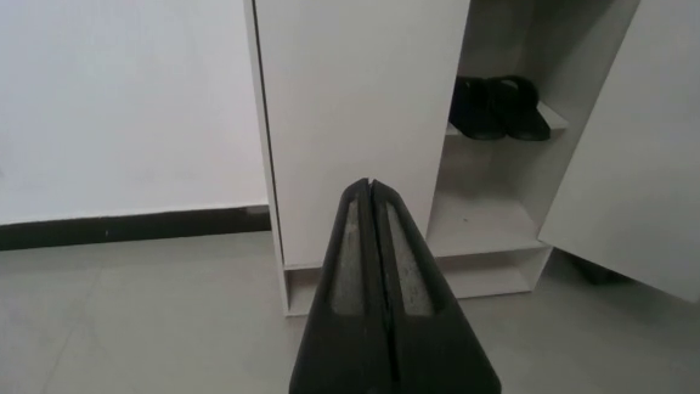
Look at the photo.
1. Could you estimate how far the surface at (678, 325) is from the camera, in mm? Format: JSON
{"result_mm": 852}
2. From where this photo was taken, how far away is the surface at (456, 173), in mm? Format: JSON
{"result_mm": 947}
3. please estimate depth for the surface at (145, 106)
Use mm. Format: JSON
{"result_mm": 776}
